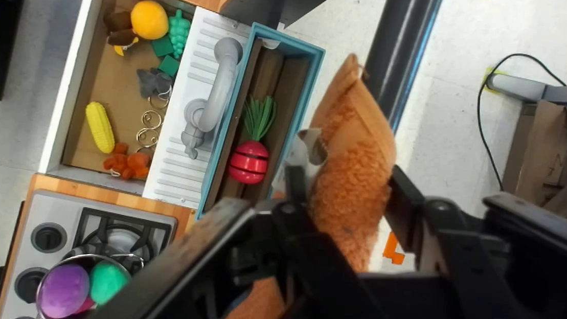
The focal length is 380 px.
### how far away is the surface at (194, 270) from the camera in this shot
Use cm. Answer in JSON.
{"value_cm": 9.3}

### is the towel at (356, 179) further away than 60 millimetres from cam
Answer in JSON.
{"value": true}

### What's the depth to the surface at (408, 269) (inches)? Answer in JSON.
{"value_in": 61.7}

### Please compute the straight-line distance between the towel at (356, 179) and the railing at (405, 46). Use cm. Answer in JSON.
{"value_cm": 5.8}

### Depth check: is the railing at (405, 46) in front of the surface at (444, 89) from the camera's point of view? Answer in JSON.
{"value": true}

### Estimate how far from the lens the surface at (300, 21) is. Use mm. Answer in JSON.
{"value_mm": 1253}

